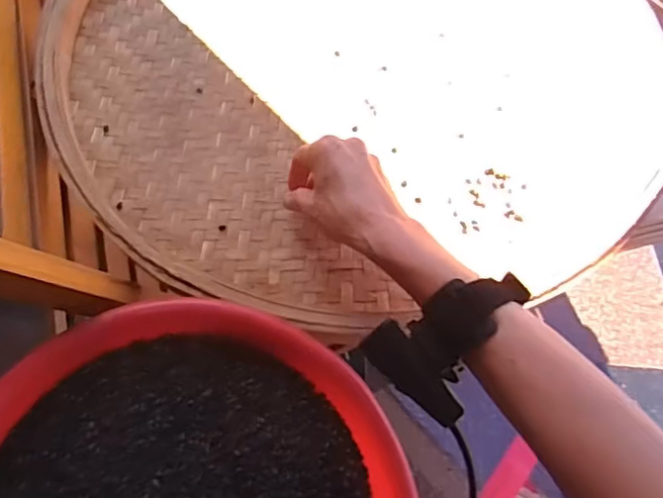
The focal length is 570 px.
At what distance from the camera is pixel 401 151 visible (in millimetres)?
517

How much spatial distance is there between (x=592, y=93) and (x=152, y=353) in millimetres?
460

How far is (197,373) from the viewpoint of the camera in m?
0.409

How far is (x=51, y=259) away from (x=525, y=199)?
38.0 cm

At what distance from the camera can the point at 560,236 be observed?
1.576 ft

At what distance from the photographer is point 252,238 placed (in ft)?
1.540

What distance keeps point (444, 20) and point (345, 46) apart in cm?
12.0

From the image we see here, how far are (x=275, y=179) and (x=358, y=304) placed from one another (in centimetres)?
12.9

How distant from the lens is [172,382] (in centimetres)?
40.3

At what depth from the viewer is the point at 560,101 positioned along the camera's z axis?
0.551 metres

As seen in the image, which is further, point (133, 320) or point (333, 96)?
point (333, 96)

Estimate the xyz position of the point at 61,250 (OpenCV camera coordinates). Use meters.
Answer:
(-0.215, 0.000, 0.452)

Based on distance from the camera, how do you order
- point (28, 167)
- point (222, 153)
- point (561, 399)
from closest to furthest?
point (561, 399)
point (28, 167)
point (222, 153)

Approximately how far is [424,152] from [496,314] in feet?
0.742

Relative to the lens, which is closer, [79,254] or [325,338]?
[325,338]

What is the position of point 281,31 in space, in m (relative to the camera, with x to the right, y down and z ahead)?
(-0.052, -0.227, 0.570)

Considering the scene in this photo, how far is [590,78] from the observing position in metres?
0.557

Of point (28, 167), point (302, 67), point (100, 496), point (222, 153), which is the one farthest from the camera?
point (302, 67)

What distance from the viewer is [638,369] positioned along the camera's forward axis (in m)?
1.121

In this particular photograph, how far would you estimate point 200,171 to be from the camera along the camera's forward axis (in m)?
0.488

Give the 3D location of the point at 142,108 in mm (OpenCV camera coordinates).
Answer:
(-174, -130, 508)

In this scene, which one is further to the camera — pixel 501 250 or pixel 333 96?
pixel 333 96

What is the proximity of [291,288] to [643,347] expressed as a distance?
3.043 feet
